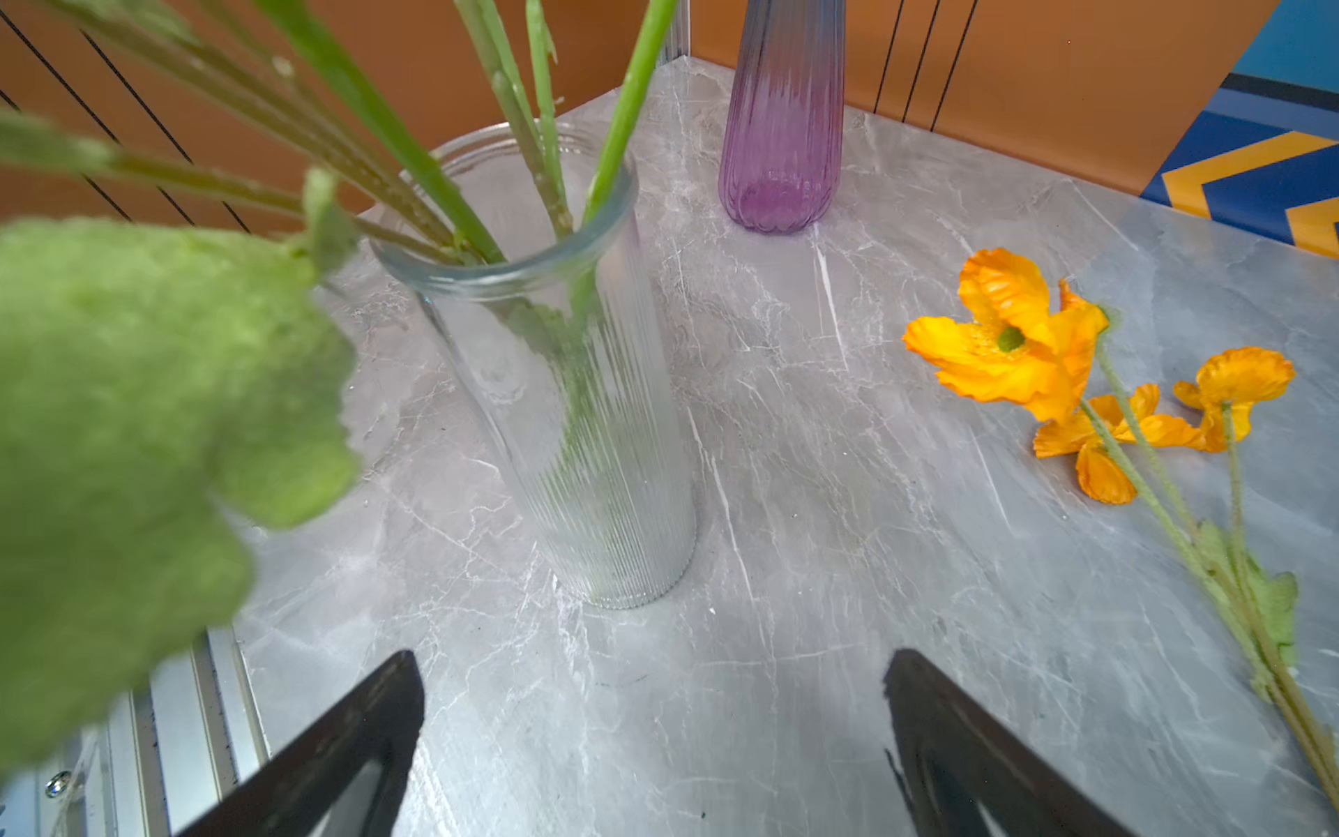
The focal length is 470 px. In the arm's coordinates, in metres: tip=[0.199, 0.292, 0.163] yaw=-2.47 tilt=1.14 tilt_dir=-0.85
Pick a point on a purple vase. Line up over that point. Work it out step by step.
Purple vase: at (782, 109)
Spot straight below the gripper: (684, 745)
Error right in the picture ~ 0.098 m
Error up in the picture ~ 0.373 m
Picture right, in the arm's axes = (cos(yaw), sin(yaw)) = (cos(-2.47), sin(-2.47)) = (-0.783, -0.622)
Picture up, in the arm's axes = (-sin(yaw), cos(yaw)) = (0.622, -0.783)
Move = error right * picture right + error up * picture up = 0.098 * (-0.783, -0.622) + 0.373 * (0.622, -0.783) = (0.155, -0.353) m
Goal = tip + move = (0.199, 0.292) + (0.155, -0.353) = (0.354, -0.061) m
Length of the move = sqrt(0.155**2 + (-0.353)**2) = 0.386 m
Already lined up (within 0.02 m)? 0.386 >= 0.02, so no
